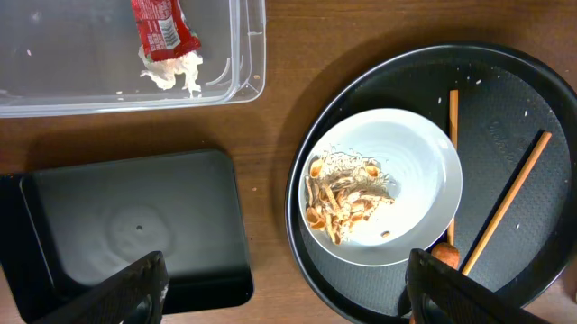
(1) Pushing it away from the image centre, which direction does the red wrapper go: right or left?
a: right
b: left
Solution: b
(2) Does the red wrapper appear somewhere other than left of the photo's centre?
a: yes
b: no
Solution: b
